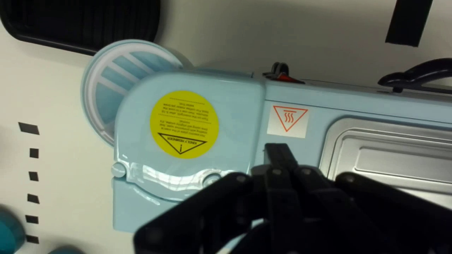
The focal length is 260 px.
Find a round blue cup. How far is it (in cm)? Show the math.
Pixel: (114, 79)
Edge pixels: (87, 118), (155, 43)
Span in the image = sqrt((155 - 87)^2 + (118 - 43)^2) = 101 px
True span ≈ 10.3 cm
Distance from the camera = focal length * true span / span in the image = 260 * 10.3 / 101 = 26.5 cm
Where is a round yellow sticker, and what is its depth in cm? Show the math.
Pixel: (184, 124)
Edge pixels: (149, 124), (218, 124)
Span in the image = 218 - 149 = 69 px
True span ≈ 6.5 cm
Distance from the camera = focal length * true span / span in the image = 260 * 6.5 / 69 = 24.5 cm
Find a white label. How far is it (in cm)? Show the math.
Pixel: (290, 119)
Edge pixels: (269, 119), (307, 124)
Span in the image = sqrt((307 - 269)^2 + (124 - 119)^2) = 38 px
True span ≈ 3.5 cm
Distance from the camera = focal length * true span / span in the image = 260 * 3.5 / 38 = 23.9 cm
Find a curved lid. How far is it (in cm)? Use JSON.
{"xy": [233, 123], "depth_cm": 23.5}
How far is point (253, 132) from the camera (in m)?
0.237
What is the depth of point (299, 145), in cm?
24.2
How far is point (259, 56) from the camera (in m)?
0.418
